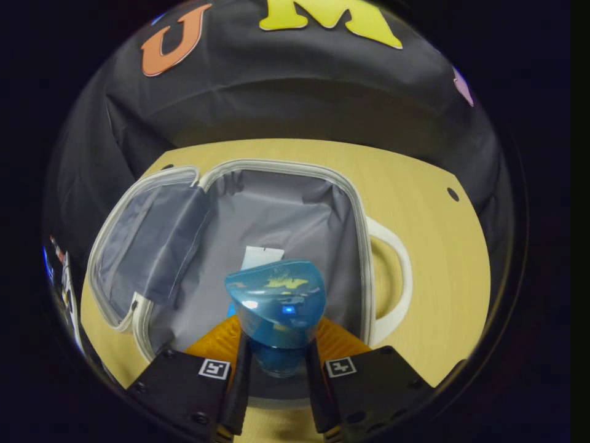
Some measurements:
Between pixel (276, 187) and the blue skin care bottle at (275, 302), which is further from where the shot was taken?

Of the blue skin care bottle at (275, 302) and pixel (276, 187), the one with the larger depth is pixel (276, 187).

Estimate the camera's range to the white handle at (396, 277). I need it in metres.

Seen from the camera, the white handle at (396, 277) lies at a depth of 0.26 metres.

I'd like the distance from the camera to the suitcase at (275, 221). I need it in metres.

From the lens, the suitcase at (275, 221) is about 0.32 metres away.

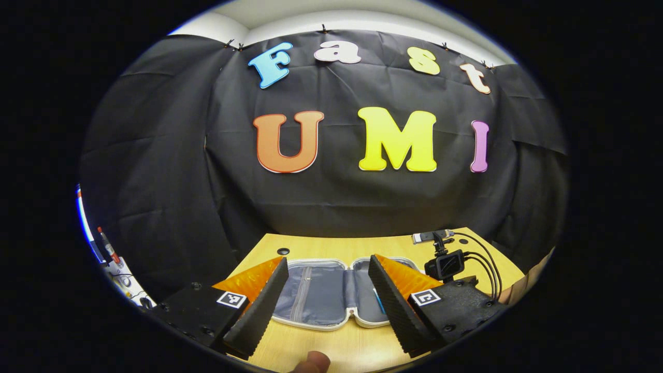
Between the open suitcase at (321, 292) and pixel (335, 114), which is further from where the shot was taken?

Of pixel (335, 114) and the open suitcase at (321, 292), the one with the larger depth is pixel (335, 114).

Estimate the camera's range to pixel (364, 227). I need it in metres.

Seen from the camera, pixel (364, 227) lies at a depth of 0.68 metres.

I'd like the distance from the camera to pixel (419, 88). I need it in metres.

From the lens, pixel (419, 88) is about 0.54 metres away.

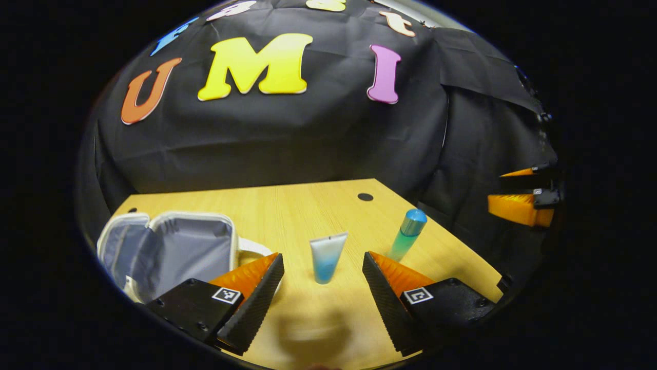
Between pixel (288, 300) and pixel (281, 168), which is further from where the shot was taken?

Of pixel (281, 168) and pixel (288, 300), the one with the larger depth is pixel (281, 168).

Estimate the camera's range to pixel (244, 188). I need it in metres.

Seen from the camera, pixel (244, 188) lies at a depth of 0.48 metres.

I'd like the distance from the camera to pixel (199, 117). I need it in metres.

From the lens, pixel (199, 117) is about 0.33 metres away.

